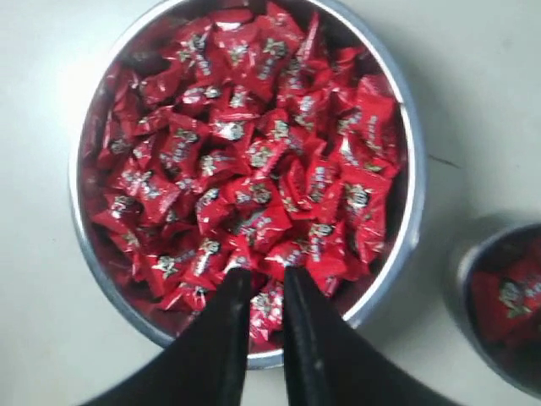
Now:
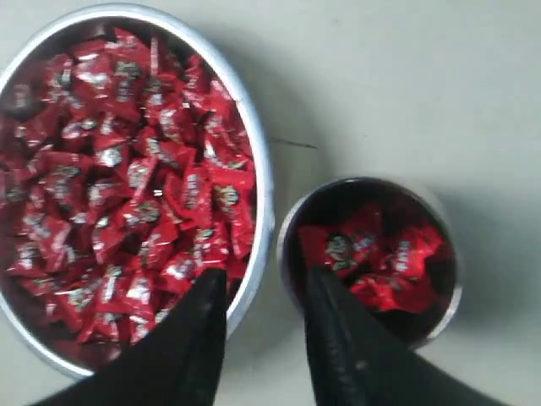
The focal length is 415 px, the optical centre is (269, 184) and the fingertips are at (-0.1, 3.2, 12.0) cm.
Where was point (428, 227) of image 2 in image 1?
out of view
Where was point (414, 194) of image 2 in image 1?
out of view
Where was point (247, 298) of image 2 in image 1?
[370, 304]
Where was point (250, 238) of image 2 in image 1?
[378, 247]
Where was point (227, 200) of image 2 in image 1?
[355, 200]
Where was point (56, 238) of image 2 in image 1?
[162, 200]
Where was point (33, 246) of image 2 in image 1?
[125, 201]
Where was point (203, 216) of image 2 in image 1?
[326, 211]
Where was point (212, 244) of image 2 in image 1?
[330, 241]
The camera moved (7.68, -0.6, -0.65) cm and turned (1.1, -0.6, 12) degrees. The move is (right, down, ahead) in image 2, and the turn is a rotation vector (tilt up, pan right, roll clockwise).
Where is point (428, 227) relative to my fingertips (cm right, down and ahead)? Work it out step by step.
In image 1: out of view, so can't triangulate
Depth ≈ 16.3 cm
Right of the camera = (x - centre x) * depth / focal length = (428 - 269) * 16.3 / 415 = 6.2 cm
Down from the camera = (y - centre y) * depth / focal length = (227 - 184) * 16.3 / 415 = 1.7 cm
Offset = (right, down, depth) - fingertips = (6.2, 1.7, 16.3) - (-0.1, 3.2, 12.0) = (6.3, -1.5, 4.3) cm
Between the fingers? no
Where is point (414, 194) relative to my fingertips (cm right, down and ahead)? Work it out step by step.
In image 1: out of view, so can't triangulate
Depth ≈ 15.0 cm
Right of the camera = (x - centre x) * depth / focal length = (414 - 269) * 15.0 / 415 = 5.2 cm
Down from the camera = (y - centre y) * depth / focal length = (194 - 184) * 15.0 / 415 = 0.4 cm
Offset = (right, down, depth) - fingertips = (5.2, 0.4, 15.0) - (-0.1, 3.2, 12.0) = (5.3, -2.8, 3.0) cm
Between the fingers? no
